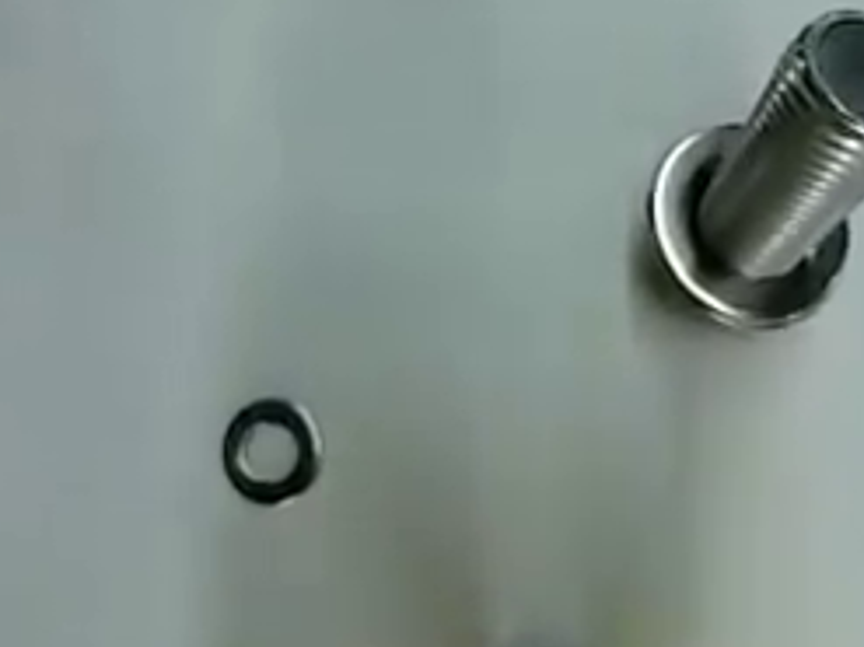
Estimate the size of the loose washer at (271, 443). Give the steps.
True span ≈ 1.9 cm
Edges: (271, 400), (271, 505)
Apparent span = 505 - 400 = 105 px
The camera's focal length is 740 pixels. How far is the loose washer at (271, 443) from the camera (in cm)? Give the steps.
Depth = focal length × true span / apparent span = 740 × 1.9 / 105 = 13.4 cm
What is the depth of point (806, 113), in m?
0.075
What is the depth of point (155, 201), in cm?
14.0
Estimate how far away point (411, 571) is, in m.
0.127
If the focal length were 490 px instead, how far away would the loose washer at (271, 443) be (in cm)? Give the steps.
Depth = focal length × true span / apparent span = 490 × 1.9 / 105 = 8.9 cm
